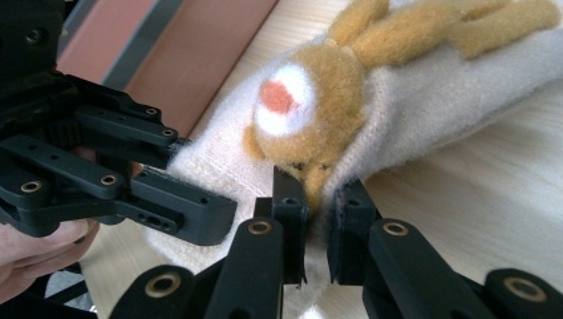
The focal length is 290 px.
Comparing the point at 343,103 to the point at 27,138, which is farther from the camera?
the point at 27,138

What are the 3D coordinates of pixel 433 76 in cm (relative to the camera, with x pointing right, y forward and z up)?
(4.9, 9.2, 2.7)

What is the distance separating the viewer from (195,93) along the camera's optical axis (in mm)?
258

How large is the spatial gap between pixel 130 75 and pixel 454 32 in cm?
20.3

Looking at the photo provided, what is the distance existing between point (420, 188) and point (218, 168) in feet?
0.350

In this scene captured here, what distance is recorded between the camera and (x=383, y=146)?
9.3 centimetres

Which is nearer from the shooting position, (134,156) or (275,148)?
(275,148)

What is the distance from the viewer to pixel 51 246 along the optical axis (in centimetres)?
12.8

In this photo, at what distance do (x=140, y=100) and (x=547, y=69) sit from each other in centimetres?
23.5

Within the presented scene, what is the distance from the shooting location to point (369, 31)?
0.093 meters

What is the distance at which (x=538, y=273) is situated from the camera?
11.7cm

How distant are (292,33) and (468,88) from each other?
0.626 feet

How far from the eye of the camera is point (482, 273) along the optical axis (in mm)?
127

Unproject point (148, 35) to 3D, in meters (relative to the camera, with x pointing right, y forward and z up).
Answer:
(-0.095, 0.205, 0.089)

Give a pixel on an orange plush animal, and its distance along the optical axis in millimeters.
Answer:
(308,116), 88 millimeters

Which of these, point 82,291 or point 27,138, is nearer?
point 27,138

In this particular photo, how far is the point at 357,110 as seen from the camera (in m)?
0.090

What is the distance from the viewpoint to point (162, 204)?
105 millimetres
